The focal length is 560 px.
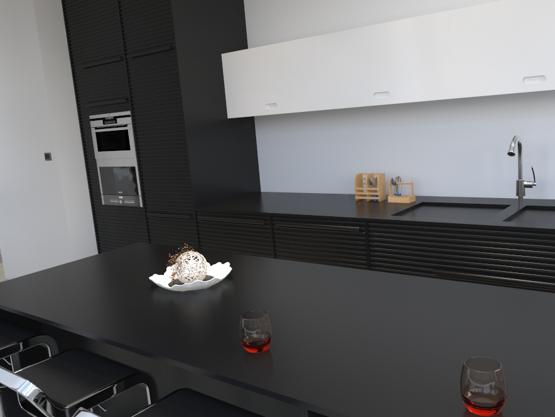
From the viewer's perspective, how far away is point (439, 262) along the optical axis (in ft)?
10.4

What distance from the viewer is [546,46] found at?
306 centimetres

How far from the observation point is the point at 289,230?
3799mm

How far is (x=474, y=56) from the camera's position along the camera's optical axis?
3.30m

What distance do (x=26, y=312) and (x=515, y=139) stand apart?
271 centimetres

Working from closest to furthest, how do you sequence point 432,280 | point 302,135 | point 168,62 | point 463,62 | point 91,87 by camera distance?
point 432,280
point 463,62
point 168,62
point 302,135
point 91,87

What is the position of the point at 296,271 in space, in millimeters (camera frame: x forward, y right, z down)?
(2399, 79, 271)

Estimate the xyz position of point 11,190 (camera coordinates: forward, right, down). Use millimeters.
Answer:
(5601, -2706, -179)

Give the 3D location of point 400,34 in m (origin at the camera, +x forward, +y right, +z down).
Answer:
(3.55, 0.78, -1.09)

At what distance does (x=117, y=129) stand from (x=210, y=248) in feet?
4.43

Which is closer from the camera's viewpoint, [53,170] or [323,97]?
[323,97]

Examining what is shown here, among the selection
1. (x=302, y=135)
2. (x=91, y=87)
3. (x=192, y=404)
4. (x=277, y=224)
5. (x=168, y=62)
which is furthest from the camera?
(x=91, y=87)

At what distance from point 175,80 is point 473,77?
6.97 ft

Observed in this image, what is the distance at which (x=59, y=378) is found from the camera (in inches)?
71.0

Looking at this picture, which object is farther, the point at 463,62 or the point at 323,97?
the point at 323,97

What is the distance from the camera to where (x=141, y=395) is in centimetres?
233

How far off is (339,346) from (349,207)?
2.23 metres

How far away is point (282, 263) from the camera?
2547 mm

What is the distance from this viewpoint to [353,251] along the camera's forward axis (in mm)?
3507

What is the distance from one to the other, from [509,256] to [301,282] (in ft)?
4.27

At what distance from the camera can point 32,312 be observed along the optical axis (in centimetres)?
214

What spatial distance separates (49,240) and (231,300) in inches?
148

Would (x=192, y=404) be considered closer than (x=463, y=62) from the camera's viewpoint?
Yes
